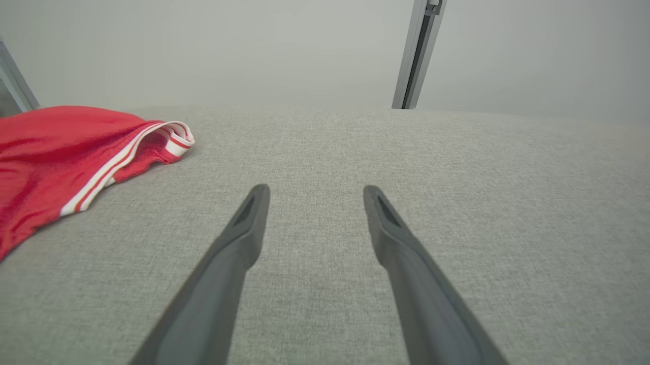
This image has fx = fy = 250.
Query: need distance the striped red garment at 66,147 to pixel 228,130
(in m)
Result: It comes to 0.150 m.
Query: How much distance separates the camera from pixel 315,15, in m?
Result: Somewhere near 0.555 m.
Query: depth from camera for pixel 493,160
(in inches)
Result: The depth is 10.1 in.
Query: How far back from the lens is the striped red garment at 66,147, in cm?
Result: 21.4 cm.
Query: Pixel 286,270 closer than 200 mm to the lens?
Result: Yes
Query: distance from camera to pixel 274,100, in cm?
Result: The depth is 67.8 cm.
